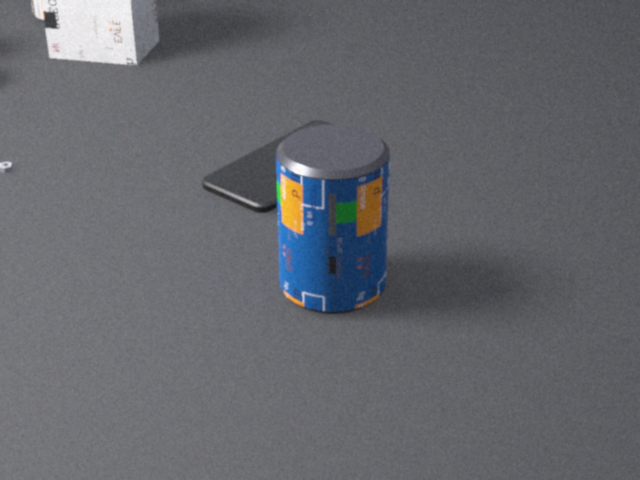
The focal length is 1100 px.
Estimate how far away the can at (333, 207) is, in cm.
73.9
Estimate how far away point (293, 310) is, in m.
0.752
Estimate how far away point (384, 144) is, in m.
0.722
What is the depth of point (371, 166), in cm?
69.8
